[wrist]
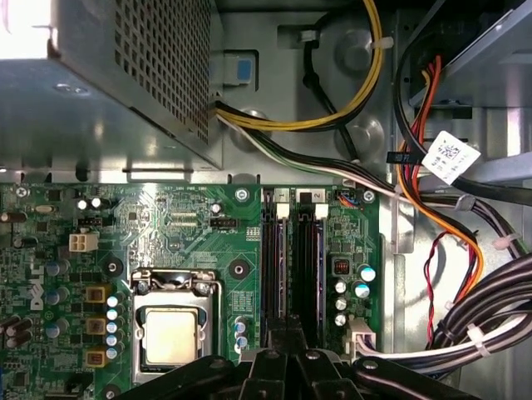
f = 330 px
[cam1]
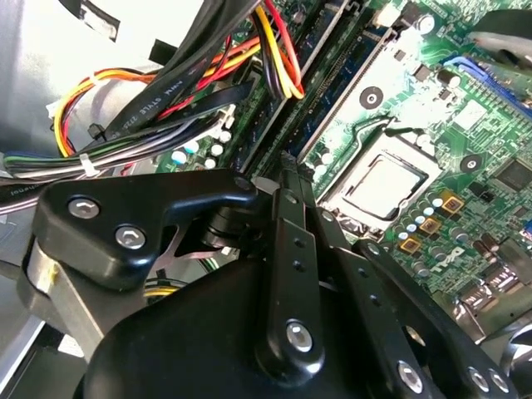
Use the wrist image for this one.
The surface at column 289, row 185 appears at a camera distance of eighteen centimetres.
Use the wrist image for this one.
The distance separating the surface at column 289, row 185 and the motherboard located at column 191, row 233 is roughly six centimetres.
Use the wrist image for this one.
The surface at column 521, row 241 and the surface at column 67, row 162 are twenty-two centimetres apart.
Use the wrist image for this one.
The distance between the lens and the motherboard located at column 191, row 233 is nineteen centimetres.
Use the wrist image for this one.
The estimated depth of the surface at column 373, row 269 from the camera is eighteen centimetres.
